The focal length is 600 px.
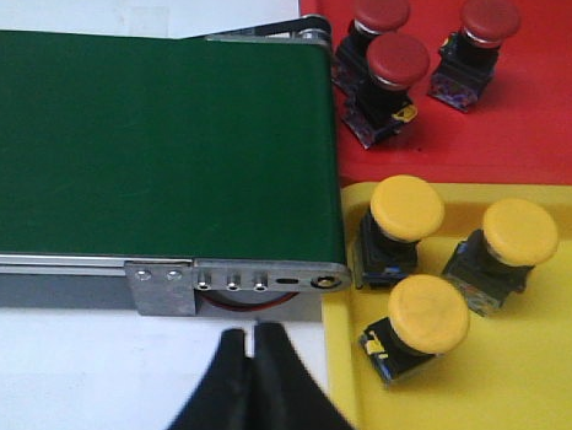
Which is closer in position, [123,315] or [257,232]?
[257,232]

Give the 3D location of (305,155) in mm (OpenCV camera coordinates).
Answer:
(10, -33, 334)

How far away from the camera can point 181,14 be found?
477 mm

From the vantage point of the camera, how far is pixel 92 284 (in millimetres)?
358

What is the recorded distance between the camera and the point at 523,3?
0.52 m

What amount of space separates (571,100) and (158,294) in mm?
338

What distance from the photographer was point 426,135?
43.6cm

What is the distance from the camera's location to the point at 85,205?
0.30m

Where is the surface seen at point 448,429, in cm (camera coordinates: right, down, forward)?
(8.7, 11.5, 33.6)

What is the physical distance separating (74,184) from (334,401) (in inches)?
6.86

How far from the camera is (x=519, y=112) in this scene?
454 millimetres

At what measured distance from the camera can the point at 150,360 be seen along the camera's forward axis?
1.115 ft

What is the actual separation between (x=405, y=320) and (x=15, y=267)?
0.19 metres

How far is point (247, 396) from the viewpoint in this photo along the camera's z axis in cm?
8.7

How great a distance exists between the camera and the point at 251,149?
33.3 centimetres

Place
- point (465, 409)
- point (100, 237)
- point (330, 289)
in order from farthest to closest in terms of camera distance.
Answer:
point (465, 409)
point (330, 289)
point (100, 237)

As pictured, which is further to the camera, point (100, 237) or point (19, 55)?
point (19, 55)

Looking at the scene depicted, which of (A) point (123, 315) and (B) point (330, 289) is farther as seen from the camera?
(A) point (123, 315)

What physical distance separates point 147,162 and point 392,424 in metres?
0.19

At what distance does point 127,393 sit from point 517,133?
317 mm

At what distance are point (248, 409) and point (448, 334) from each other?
0.21m

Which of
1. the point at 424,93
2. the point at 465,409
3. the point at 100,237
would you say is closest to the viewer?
the point at 100,237

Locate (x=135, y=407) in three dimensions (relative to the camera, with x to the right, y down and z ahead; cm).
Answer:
(-8.2, 10.4, 32.6)
